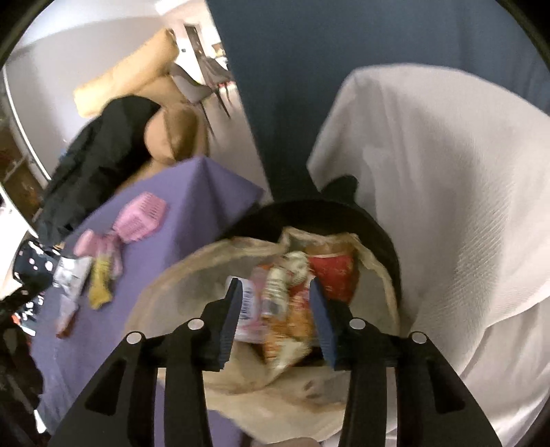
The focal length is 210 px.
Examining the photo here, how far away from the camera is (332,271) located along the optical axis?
0.226 m

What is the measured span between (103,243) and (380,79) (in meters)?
0.394

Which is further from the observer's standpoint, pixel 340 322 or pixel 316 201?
pixel 316 201

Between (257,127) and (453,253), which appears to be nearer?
(453,253)

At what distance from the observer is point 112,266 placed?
227mm

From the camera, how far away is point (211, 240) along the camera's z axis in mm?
320

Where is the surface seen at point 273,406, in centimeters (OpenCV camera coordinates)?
(-0.1, 12.0, 10.9)

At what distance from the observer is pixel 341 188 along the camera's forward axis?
14.42 inches

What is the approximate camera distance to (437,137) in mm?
74

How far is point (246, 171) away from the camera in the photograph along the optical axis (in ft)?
4.750

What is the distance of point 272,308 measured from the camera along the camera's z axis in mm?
178

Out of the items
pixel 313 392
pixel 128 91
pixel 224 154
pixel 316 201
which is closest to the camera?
pixel 313 392

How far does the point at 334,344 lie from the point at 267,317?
11.1cm

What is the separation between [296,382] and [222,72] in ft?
10.930

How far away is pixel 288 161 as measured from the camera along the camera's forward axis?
34.8 centimetres

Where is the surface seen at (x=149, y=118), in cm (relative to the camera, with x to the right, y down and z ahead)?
(-44.0, -39.2, 56.8)

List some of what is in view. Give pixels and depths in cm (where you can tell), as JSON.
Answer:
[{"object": "snack wrapper", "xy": [292, 319], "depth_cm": 16.0}, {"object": "red paper cup", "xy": [335, 275], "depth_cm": 22.6}, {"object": "black bin", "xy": [378, 234], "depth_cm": 20.1}, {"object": "tissue pack", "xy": [246, 309]}, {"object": "tan liner bag", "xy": [179, 292], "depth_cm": 18.7}]

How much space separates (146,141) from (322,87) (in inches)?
20.44
